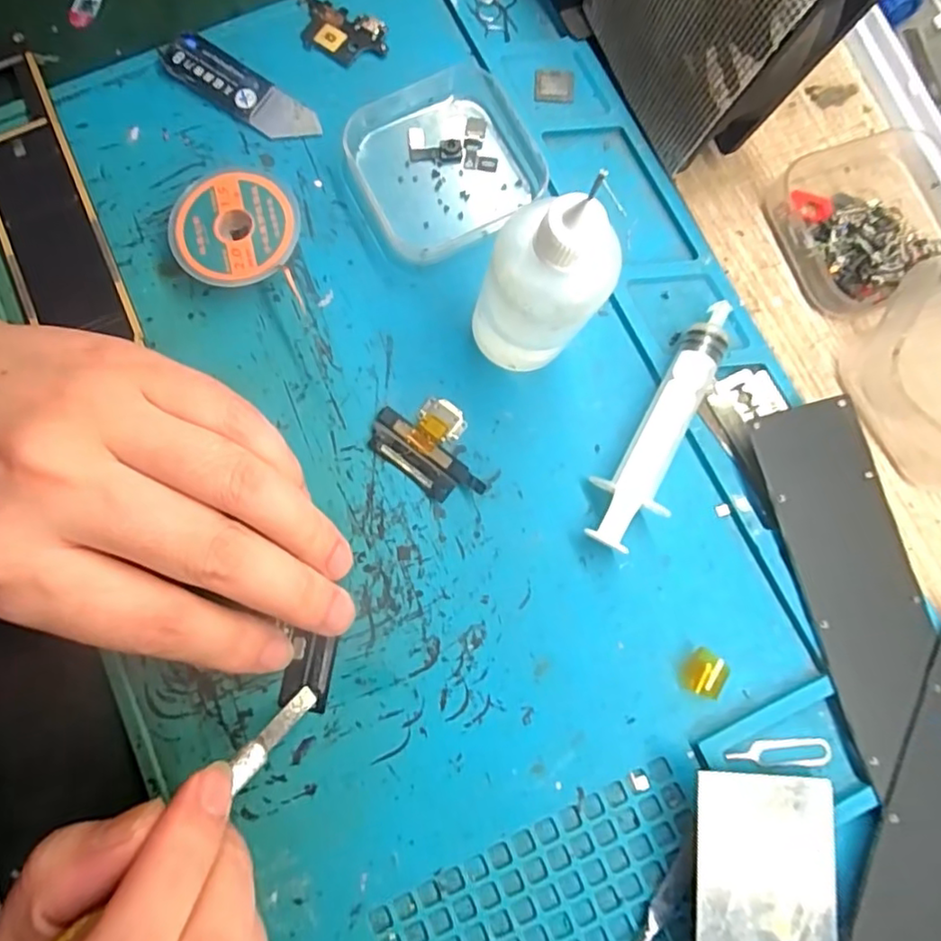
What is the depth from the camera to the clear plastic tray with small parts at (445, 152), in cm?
22.6
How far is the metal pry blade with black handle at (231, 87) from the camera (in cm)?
23.8
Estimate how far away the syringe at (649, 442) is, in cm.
20.4
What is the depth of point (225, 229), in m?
0.215
